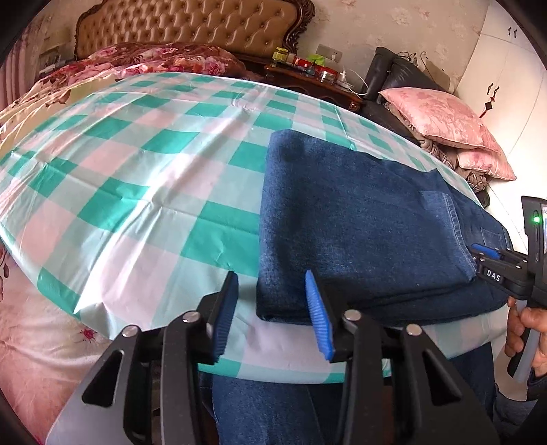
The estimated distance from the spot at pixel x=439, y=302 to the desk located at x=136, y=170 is 337 mm.
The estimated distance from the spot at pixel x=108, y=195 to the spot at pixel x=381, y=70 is 1502 mm.
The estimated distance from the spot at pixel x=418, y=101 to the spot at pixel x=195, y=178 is 1081 mm.
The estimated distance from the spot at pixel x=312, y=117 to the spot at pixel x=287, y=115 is 64 mm.
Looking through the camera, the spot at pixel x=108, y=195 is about 151 mm away.
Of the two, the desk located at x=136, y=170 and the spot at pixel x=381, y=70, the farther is the spot at pixel x=381, y=70.
